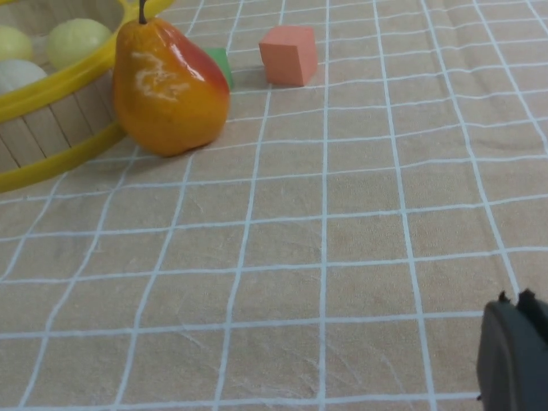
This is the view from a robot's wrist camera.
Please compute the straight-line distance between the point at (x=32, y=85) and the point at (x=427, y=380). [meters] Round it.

0.31 m

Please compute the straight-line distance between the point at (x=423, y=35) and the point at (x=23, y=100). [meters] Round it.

0.33 m

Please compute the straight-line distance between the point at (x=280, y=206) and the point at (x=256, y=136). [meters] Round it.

0.08 m

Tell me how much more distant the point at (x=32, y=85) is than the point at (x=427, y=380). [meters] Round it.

0.13 m

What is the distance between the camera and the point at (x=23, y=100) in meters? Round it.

0.36 m

